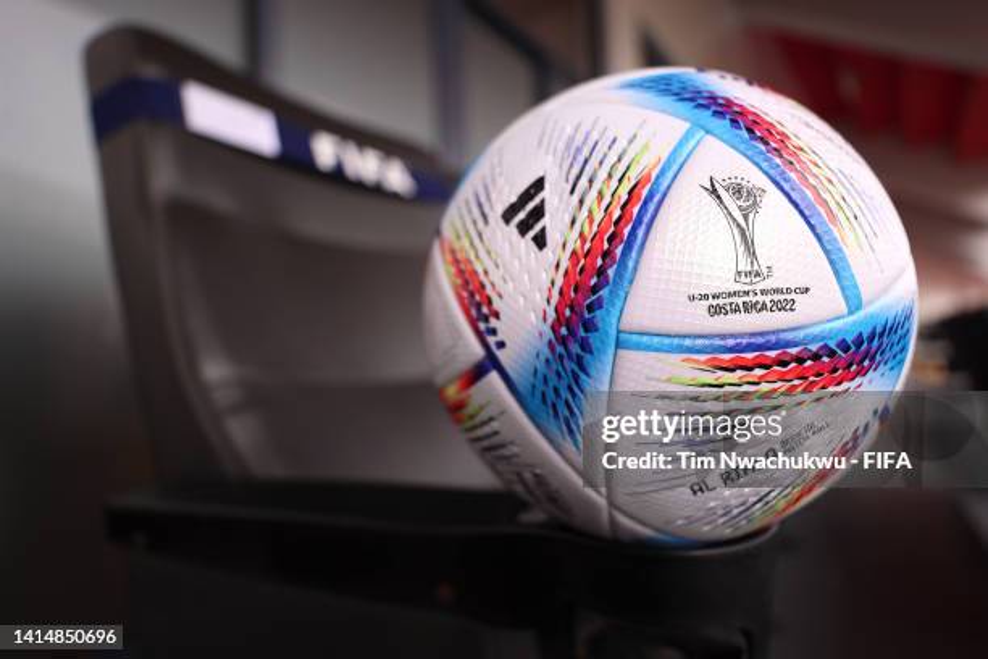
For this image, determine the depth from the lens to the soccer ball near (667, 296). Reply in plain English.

Measured from the camera, the soccer ball near (667, 296) is 34.6 cm away.

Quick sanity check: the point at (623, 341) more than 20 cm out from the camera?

Yes

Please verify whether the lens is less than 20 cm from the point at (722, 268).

No

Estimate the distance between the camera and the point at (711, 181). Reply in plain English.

Seen from the camera, the point at (711, 181) lies at a depth of 35.1 cm.

